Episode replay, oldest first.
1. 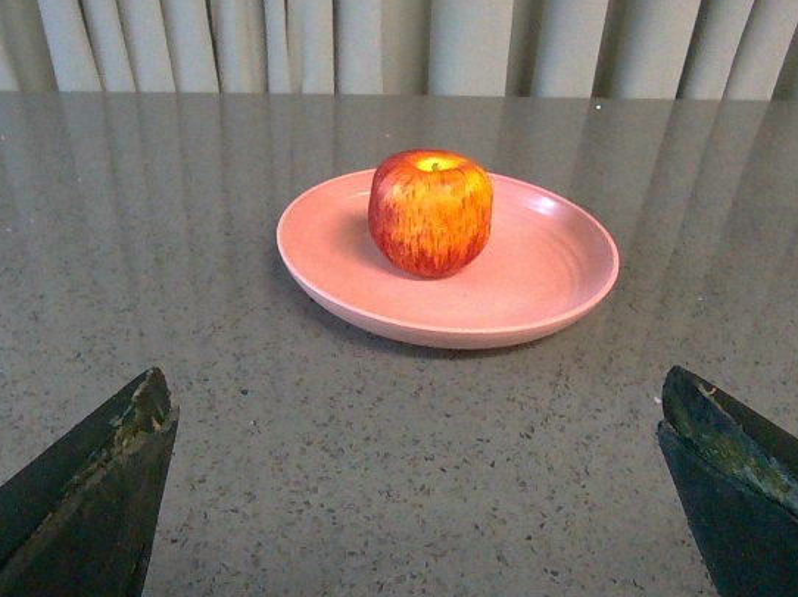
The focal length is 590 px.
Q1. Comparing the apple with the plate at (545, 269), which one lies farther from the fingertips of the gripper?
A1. The plate.

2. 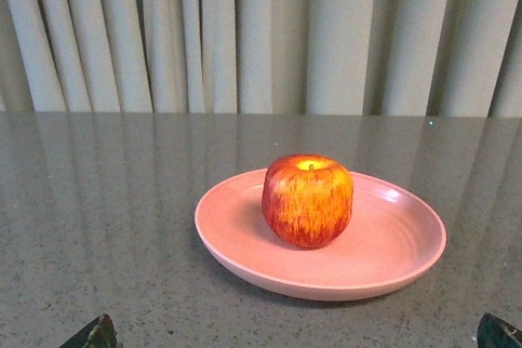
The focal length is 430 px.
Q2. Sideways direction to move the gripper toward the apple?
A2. Right.

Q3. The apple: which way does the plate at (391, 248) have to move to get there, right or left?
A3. Left.

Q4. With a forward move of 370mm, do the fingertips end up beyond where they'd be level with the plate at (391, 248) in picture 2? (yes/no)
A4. Yes.

